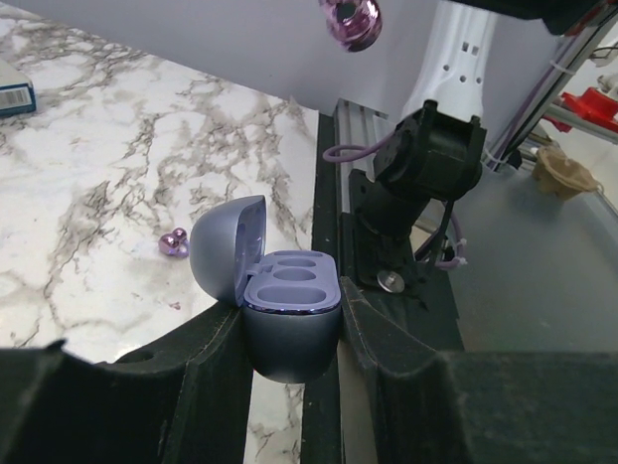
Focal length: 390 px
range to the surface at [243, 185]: 17 inches
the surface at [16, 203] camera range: 13 inches
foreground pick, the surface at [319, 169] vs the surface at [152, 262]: the surface at [152, 262]
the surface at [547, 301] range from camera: 18 inches
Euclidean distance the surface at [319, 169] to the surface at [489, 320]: 11 inches
